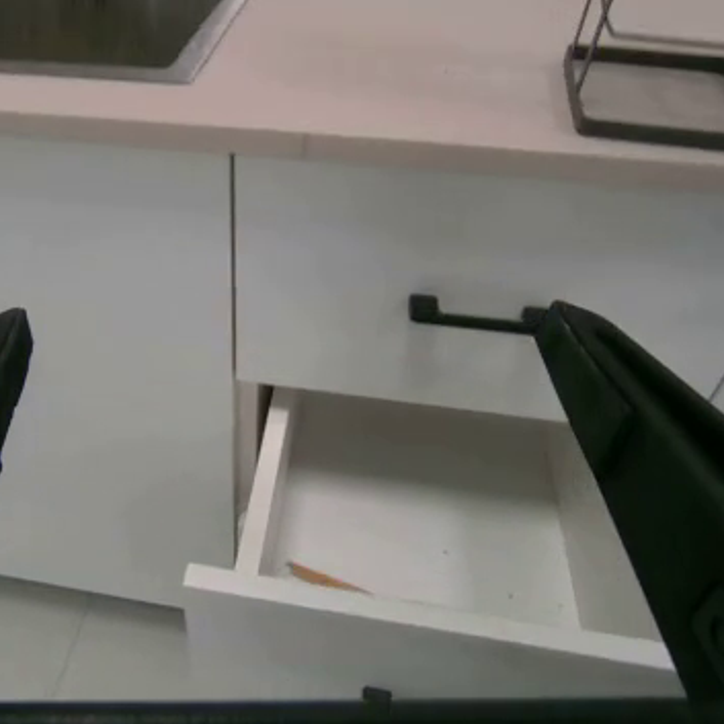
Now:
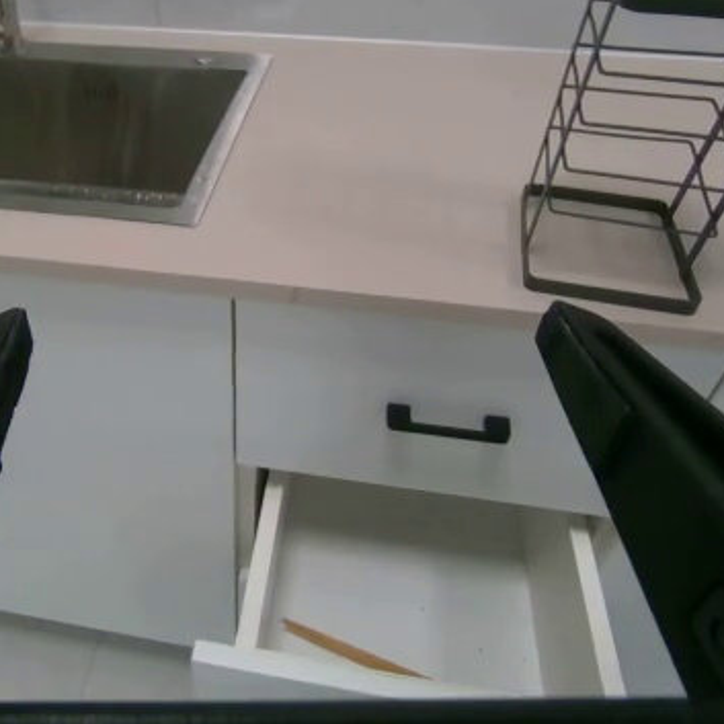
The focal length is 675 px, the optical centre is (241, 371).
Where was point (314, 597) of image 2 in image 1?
[324, 543]
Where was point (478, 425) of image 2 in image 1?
[516, 315]
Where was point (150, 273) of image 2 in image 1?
[134, 122]
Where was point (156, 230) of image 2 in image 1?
[147, 88]
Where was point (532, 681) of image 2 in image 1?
[570, 626]
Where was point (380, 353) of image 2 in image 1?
[403, 226]
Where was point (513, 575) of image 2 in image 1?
[544, 516]
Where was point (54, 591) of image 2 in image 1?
[37, 545]
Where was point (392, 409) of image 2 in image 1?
[416, 301]
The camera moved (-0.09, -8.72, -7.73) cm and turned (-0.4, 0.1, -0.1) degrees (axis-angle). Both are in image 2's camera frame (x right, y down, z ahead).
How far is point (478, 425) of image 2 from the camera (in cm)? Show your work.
Match in image 1: (516, 315)
Lens distortion: small
Corrected for the turn = (516, 315) rotated by (0.4, -0.1, 0.1) degrees = (515, 311)
Disparity in y = 311 − 425 = -114 px
Pixels from centre = 311 − 371 = -60 px
Depth = (focal length × move down − pixels from centre × move ahead) / disparity = (675 × (-8.72) − (-60) × (-7.73)) / (-114) = (-5886 − 463.8) / (-114) = -6349.8 / (-114) = 55.7 cm
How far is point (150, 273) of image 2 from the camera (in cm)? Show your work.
Match in image 1: (134, 122)
Lens distortion: small
Corrected for the turn = (134, 122) rotated by (0.4, -0.1, 0.1) degrees = (133, 116)
Disparity in y = 116 − 273 = -157 px
Pixels from centre = 116 − 371 = -255 px
Depth = (focal length × move down − pixels from centre × move ahead) / disparity = (675 × (-8.72) − (-255) × (-7.73)) / (-157) = (-5886 − 1971.15) / (-157) = -7857.15 / (-157) = 50.0 cm
